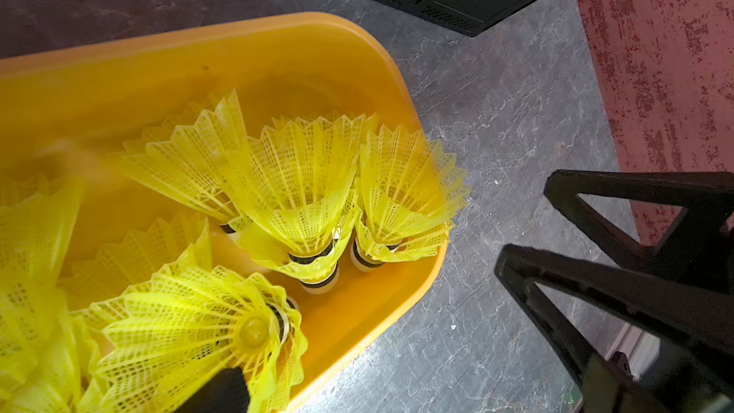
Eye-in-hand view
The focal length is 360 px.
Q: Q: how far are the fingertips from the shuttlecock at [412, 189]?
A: about 137mm
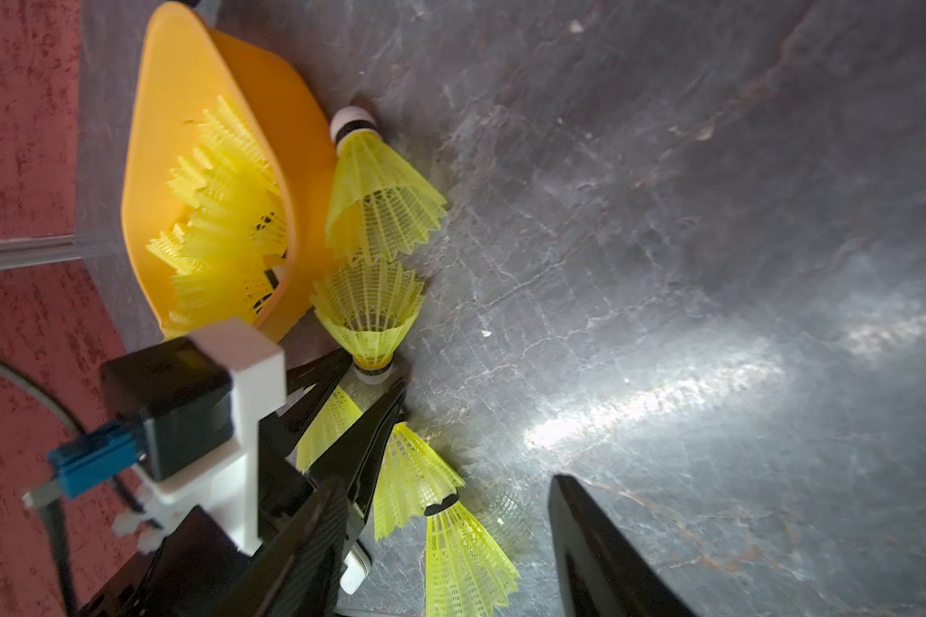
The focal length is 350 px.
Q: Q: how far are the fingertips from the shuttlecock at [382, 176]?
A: about 130mm
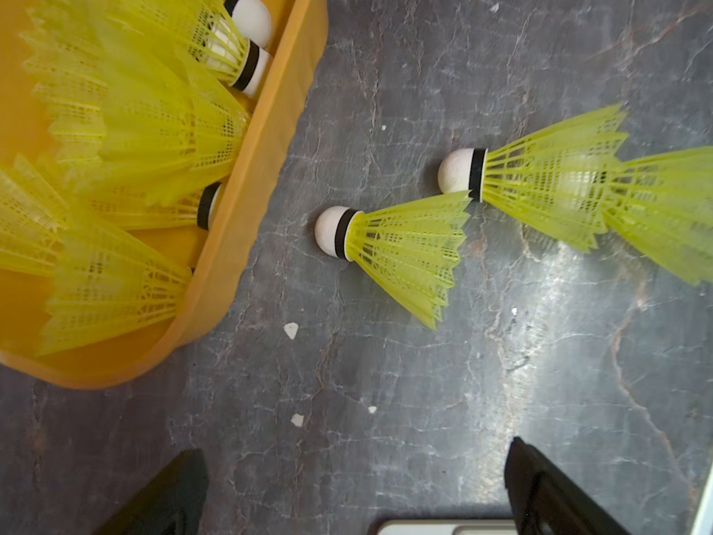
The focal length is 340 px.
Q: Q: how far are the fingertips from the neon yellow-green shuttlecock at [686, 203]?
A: about 173mm
